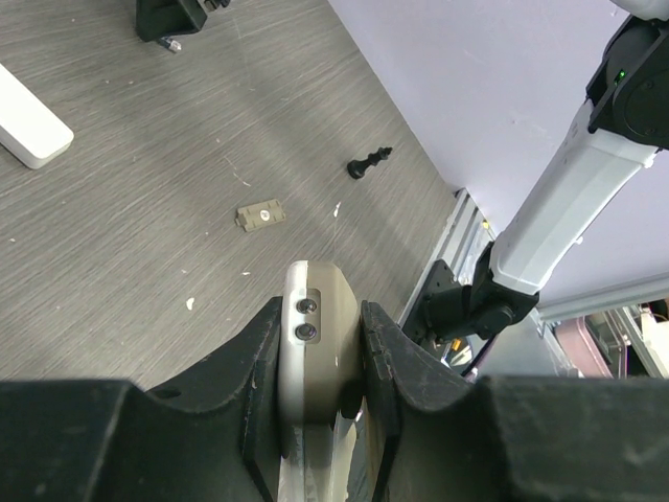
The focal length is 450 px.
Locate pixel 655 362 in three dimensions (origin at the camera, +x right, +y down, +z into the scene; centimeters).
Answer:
(90.3, 31.3, 126.4)

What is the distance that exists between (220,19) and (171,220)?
267 mm

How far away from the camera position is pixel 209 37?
1.596 feet

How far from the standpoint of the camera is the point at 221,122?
46.0 cm

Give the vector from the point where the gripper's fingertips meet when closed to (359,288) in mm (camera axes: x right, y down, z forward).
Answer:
(33, 24, 378)

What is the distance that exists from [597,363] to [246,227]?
77.9 centimetres

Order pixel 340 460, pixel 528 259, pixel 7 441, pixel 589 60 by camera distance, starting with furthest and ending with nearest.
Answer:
pixel 589 60 > pixel 528 259 > pixel 340 460 > pixel 7 441

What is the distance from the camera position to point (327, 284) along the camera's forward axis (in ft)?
0.40

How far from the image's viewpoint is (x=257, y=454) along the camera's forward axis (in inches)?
3.10

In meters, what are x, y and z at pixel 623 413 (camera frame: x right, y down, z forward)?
(0.021, 0.012, 0.033)

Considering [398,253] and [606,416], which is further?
[398,253]

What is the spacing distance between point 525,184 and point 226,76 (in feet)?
1.72

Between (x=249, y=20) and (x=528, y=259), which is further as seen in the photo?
(x=249, y=20)

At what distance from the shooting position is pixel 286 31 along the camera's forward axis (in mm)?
592

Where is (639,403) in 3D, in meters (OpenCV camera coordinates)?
(0.023, 0.011, 0.034)

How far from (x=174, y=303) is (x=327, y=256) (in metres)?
0.19

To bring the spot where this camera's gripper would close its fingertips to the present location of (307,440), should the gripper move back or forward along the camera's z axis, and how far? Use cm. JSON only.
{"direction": "back", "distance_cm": 4.3}

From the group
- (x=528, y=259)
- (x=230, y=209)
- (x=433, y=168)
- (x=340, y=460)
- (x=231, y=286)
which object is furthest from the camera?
(x=433, y=168)

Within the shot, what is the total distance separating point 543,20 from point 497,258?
0.36 meters

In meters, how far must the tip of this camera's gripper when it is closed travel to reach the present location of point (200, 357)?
0.25

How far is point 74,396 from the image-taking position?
0.110 ft

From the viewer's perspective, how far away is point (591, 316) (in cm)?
104.5

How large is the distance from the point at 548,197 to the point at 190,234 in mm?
322

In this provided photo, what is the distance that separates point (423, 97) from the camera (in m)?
0.74

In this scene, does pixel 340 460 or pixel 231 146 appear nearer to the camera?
pixel 340 460

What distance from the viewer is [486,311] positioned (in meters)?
0.51

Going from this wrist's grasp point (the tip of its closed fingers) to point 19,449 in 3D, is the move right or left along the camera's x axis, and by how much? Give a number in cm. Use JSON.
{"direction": "left", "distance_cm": 1.8}
